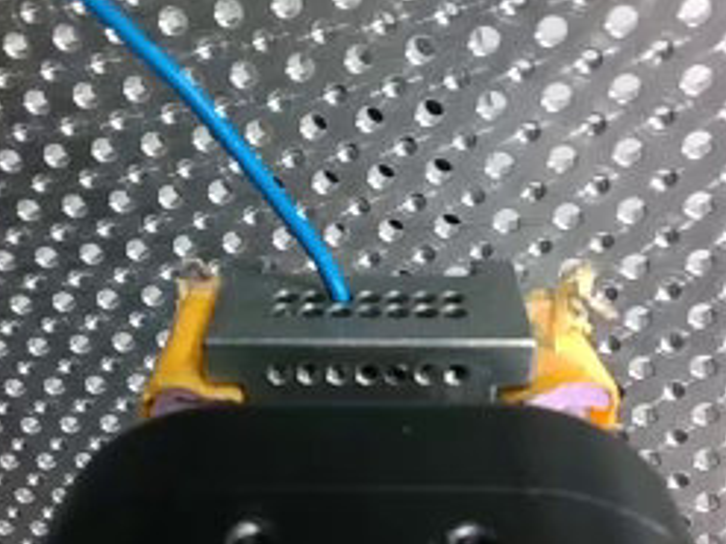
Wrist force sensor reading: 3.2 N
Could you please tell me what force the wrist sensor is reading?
The wrist force sensor is reading 3.2 N.
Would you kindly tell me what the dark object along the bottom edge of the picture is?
It appears to be the black body of the gripper or wrist.
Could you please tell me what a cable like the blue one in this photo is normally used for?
Carrying power or signals
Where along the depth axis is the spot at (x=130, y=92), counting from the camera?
Depth: 30.7 centimeters.
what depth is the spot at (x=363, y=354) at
The depth is 11.5 centimeters.
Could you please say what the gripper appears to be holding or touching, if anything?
A grey metal piece with holes
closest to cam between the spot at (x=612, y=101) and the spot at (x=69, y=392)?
Going with the spot at (x=612, y=101).
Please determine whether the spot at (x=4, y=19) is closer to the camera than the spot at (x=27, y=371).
yes
